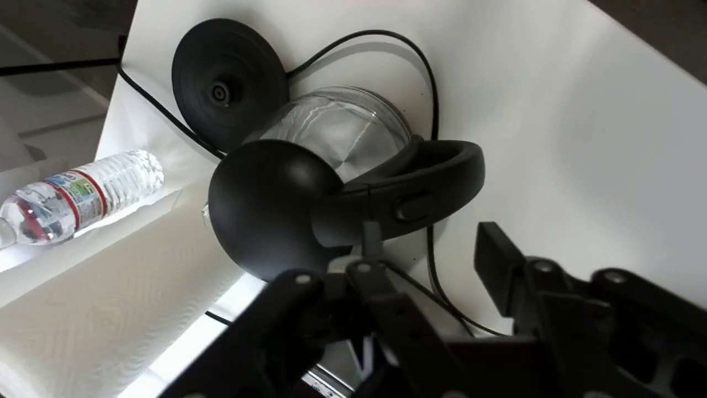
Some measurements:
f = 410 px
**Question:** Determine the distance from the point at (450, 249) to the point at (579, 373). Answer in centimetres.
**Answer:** 40.7 cm or so.

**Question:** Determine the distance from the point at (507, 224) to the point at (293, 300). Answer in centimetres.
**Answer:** 38.1 cm or so.

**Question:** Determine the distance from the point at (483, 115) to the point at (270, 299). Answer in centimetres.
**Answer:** 35.4 cm or so.

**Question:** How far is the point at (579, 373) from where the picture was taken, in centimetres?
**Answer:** 7.5 cm from the camera.

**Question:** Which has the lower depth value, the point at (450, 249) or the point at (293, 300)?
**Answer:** The point at (293, 300) is closer.

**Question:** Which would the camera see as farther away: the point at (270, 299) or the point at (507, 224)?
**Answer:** It's the point at (507, 224).

